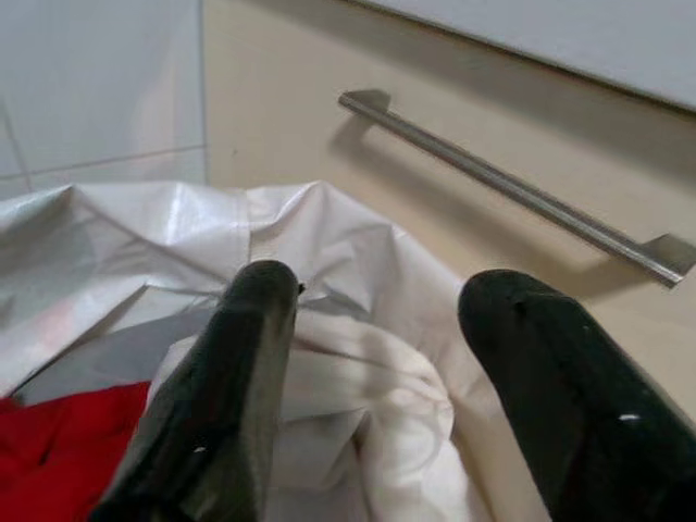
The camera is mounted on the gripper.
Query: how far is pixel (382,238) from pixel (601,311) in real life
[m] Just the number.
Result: 0.120
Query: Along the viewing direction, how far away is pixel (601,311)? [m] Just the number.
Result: 0.183
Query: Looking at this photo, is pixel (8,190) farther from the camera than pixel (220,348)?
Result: Yes.
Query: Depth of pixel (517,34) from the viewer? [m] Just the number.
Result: 0.171
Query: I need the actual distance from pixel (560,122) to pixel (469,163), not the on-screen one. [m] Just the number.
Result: 0.045
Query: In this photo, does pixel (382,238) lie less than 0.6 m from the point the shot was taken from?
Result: Yes.
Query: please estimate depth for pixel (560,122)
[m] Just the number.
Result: 0.176
